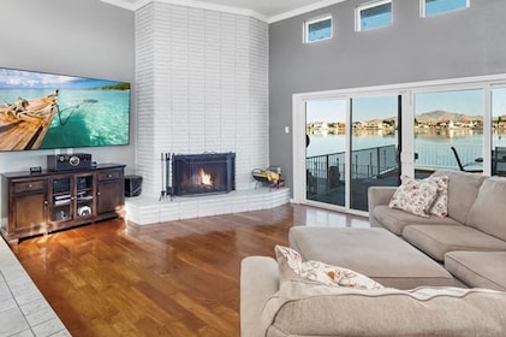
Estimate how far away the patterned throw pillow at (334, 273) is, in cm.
109.9
